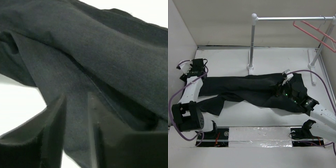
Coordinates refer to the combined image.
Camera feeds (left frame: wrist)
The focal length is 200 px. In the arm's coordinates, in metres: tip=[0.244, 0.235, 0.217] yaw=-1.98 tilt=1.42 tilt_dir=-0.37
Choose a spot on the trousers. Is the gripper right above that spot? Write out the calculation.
Trousers: pixel (124, 59)
Going straight down, the gripper lands at: (116, 144)
Gap right in the picture ≈ 0.030 m
Gap up in the picture ≈ 0.109 m
Picture right, in the arm's axes = (cos(yaw), sin(yaw)) = (cos(-1.98), sin(-1.98)) = (-0.398, -0.917)
Picture up, in the arm's axes = (-sin(yaw), cos(yaw)) = (0.917, -0.398)
Move = gap right · picture right + gap up · picture up = 0.030 · (-0.398, -0.917) + 0.109 · (0.917, -0.398) = (0.088, -0.071) m
New position = tip + move = (0.244, 0.235) + (0.088, -0.071) = (0.332, 0.164) m
Length of the move = √(0.088² + (-0.071)²) = 0.113 m
Lined up (within 0.02 m)? 0.113 ≥ 0.02, so no
